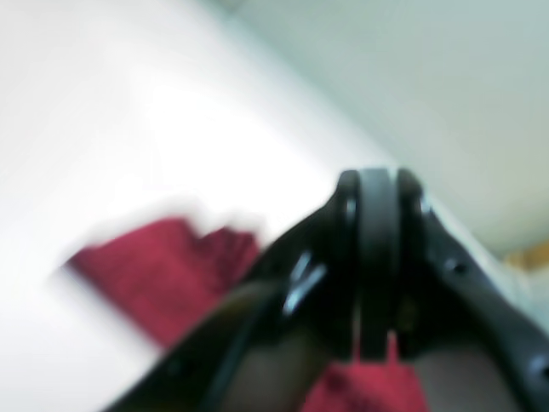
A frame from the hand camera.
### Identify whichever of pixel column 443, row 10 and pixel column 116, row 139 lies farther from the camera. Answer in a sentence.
I'd go with pixel column 443, row 10.

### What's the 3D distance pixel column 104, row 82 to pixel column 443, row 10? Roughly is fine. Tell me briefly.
Just about 38 cm.

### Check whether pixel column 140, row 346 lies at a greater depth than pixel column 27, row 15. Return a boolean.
false

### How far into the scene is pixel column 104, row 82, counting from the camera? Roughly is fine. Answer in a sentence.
The camera is 45 cm from pixel column 104, row 82.

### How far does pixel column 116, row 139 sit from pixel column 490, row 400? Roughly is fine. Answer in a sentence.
The distance is about 41 cm.

